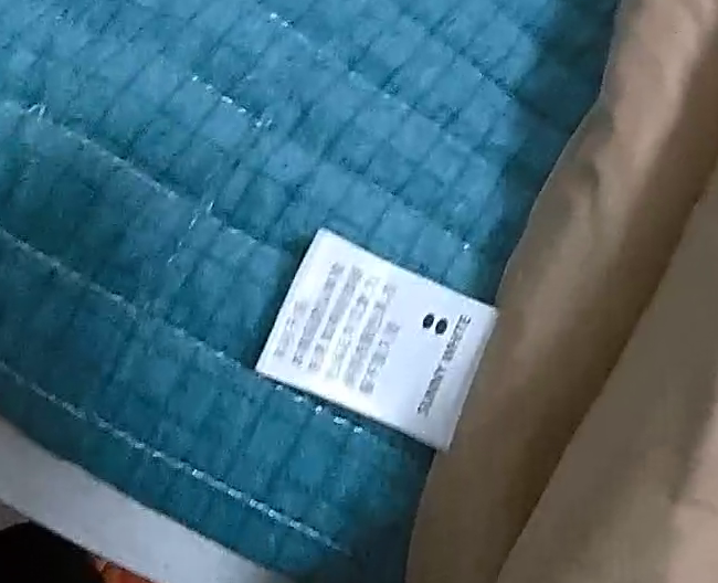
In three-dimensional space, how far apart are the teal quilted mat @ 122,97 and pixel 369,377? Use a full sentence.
A string stretched from the teal quilted mat @ 122,97 to pixel 369,377 would measure 6.5 cm.
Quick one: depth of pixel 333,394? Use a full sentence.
The z-distance from the camera to pixel 333,394 is 10.6 cm.
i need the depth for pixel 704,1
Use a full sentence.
Pixel 704,1 appears at a camera distance of 11.9 cm.
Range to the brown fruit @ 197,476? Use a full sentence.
I can't answer that: there isn't a brown fruit in the photo.
